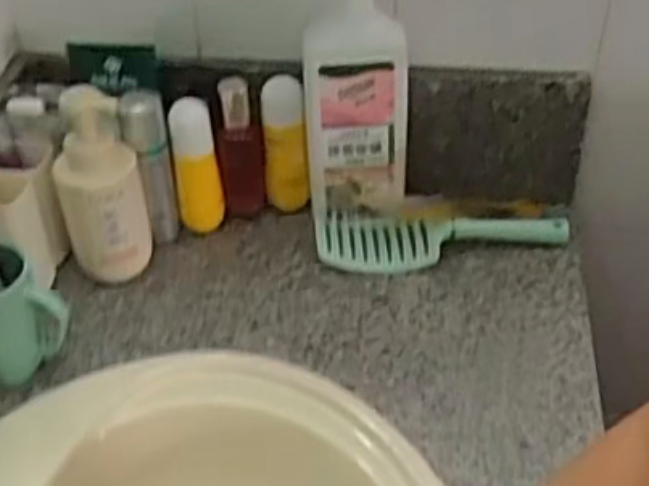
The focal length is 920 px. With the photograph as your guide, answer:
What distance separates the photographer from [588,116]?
36.52 inches

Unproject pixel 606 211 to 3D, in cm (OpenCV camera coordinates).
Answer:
(29.9, -3.3, 97.8)

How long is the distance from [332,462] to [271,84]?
14.76 inches

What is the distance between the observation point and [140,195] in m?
0.877

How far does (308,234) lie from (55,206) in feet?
0.849

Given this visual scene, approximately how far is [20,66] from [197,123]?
7.00 inches

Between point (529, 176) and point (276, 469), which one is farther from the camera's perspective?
point (529, 176)

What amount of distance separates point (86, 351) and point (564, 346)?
0.434 m

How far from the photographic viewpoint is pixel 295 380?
2.626 ft

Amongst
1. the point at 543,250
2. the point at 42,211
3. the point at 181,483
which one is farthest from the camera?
the point at 543,250

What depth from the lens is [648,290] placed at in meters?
1.013

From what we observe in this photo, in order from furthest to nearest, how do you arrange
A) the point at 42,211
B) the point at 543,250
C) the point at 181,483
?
the point at 543,250, the point at 42,211, the point at 181,483

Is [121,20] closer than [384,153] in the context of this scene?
No

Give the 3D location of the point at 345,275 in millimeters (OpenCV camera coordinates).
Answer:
(21, 32, 902)

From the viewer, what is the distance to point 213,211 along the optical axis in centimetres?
94.8

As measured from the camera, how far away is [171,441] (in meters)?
0.772

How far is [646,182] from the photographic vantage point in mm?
964

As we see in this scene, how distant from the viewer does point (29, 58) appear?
2.985 ft

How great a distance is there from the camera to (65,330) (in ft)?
2.703

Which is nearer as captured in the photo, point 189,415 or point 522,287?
point 189,415

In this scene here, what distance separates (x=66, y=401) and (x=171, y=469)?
106mm

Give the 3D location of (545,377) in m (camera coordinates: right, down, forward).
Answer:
(0.194, 0.118, 0.809)

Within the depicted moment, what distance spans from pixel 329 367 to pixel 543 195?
0.344m
